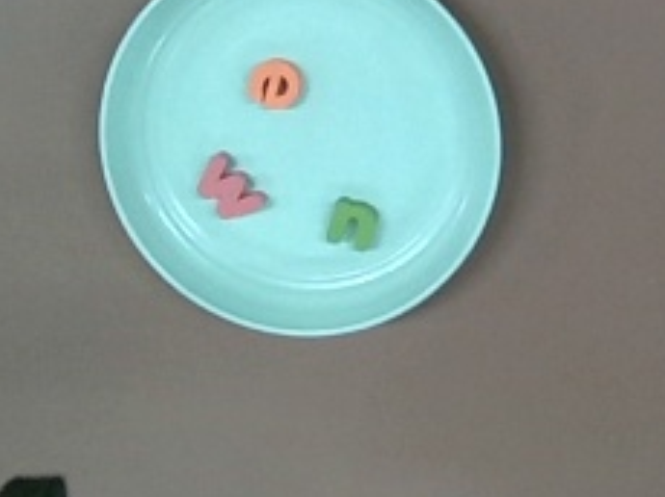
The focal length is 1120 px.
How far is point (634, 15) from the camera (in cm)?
54.6
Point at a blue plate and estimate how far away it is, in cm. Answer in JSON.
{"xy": [394, 125], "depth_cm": 56.0}
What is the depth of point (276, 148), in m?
0.567
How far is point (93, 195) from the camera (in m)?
0.584
